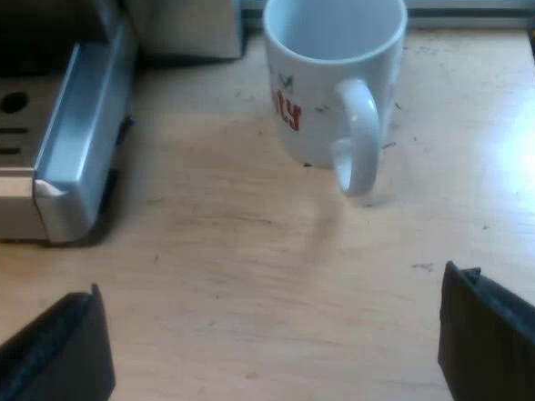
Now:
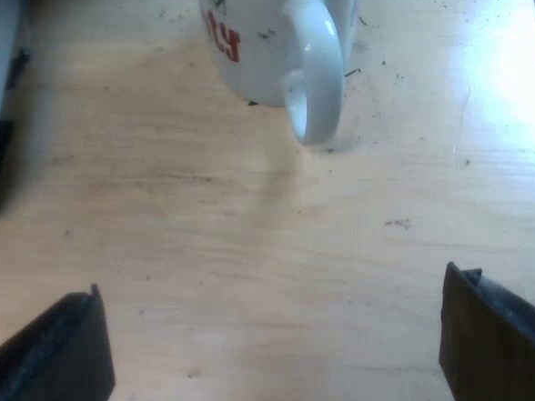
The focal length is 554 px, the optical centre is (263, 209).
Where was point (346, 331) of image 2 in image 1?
[377, 350]
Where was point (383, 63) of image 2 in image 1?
[414, 139]
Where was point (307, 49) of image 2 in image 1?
[353, 119]
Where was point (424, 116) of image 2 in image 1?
[448, 182]
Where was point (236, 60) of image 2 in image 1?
[296, 129]
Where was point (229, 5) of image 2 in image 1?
[295, 86]
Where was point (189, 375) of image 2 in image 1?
[247, 377]
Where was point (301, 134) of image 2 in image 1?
[346, 188]
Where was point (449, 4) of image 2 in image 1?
[471, 95]
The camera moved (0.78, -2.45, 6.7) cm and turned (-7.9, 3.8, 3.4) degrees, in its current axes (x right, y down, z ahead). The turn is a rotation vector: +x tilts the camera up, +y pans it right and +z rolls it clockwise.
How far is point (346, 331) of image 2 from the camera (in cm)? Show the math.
In image 1: (377, 350)
Lens distortion: small
Without the rotation = (377, 350) rotated by (7.9, -3.8, -3.4) degrees = (342, 264)
Disparity in y = 264 - 331 = -67 px
Pixels from centre = 264 - 209 = 55 px
Depth = (focal length * move down - pixels from centre * move ahead) / disparity = (554 * (-2.45) - 55 * 6.7) / (-67) = (-1357.3 - 368.5) / (-67) = -1725.8 / (-67) = 25.8 cm
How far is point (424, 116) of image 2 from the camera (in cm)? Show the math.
In image 1: (448, 182)
Lens distortion: small
Without the rotation = (448, 182) rotated by (7.9, -3.8, -3.4) degrees = (407, 96)
Disparity in y = 96 - 116 = -20 px
Pixels from centre = 96 - 209 = -113 px
Depth = (focal length * move down - pixels from centre * move ahead) / disparity = (554 * (-2.45) - (-113) * 6.7) / (-20) = (-1357.3 - (-757.1)) / (-20) = -600.2 / (-20) = 30.0 cm
